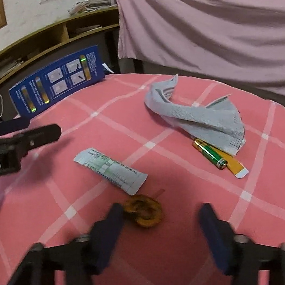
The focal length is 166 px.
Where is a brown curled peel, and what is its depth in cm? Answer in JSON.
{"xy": [144, 210], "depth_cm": 11.9}
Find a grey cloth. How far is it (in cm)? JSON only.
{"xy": [196, 116], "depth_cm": 15.8}
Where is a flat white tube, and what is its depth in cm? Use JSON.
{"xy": [111, 170], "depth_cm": 14.2}
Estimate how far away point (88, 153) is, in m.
0.157
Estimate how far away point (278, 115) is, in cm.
19.6
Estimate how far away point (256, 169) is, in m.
0.141
